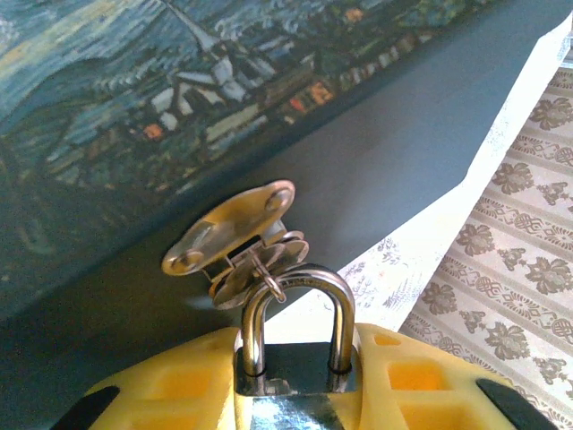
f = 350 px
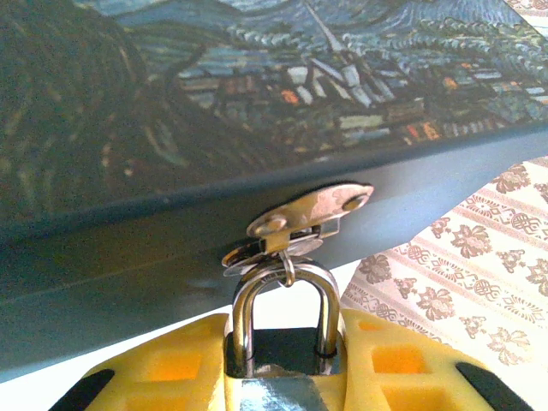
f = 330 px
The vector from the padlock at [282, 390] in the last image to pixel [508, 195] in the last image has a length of 0.71 meters.
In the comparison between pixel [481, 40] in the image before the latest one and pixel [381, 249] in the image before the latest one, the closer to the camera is pixel [481, 40] in the image before the latest one.
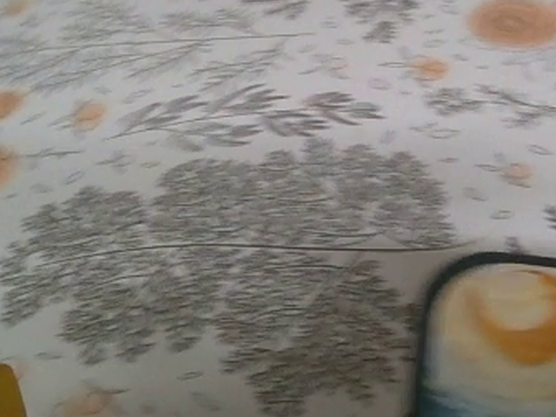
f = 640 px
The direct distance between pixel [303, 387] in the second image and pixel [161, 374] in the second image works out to 0.03 meters.
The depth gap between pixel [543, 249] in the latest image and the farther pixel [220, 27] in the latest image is 0.10 meters.
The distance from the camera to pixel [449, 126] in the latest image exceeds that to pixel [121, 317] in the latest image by 0.03 meters.
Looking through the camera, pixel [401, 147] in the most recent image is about 0.24 meters away.
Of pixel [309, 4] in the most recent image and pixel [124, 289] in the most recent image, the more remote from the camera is pixel [309, 4] in the most recent image.
